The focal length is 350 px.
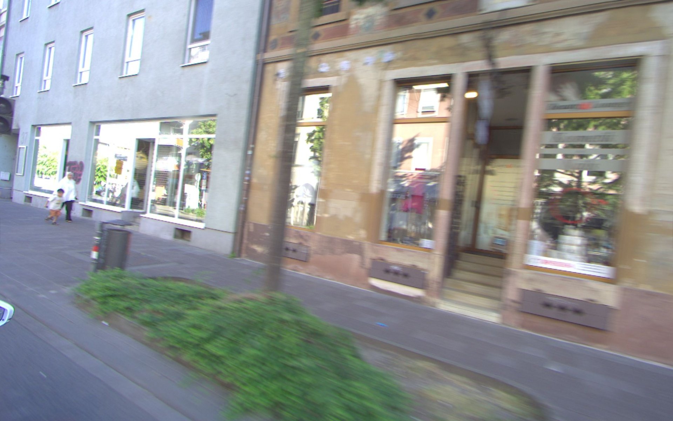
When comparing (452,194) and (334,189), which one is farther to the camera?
(334,189)

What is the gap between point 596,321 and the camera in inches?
180

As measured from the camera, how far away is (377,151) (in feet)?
21.1

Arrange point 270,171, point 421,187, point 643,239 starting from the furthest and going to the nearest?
point 270,171 > point 421,187 > point 643,239

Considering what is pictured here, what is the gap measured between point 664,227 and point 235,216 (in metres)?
7.55

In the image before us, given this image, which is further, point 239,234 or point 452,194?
point 239,234

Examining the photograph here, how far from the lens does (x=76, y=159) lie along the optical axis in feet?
40.7

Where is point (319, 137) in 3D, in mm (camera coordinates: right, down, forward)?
(-541, -2314, 10031)

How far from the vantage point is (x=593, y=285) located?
4657mm

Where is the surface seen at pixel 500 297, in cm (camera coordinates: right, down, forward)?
(273, 126, 583)

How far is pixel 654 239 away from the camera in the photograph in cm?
439

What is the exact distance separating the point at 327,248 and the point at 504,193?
450 centimetres

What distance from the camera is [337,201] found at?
6.86 m

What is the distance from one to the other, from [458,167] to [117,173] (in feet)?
44.3

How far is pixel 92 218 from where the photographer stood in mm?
11838

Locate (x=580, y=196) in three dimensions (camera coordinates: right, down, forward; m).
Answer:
(6.71, -0.62, 9.58)

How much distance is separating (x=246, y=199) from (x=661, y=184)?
7235mm

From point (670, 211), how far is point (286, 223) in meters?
4.77

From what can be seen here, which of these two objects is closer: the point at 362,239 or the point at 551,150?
the point at 551,150

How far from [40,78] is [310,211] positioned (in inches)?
546

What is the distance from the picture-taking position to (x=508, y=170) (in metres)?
8.17

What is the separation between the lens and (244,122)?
8.10 meters

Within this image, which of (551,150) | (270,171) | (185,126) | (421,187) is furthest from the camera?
(185,126)
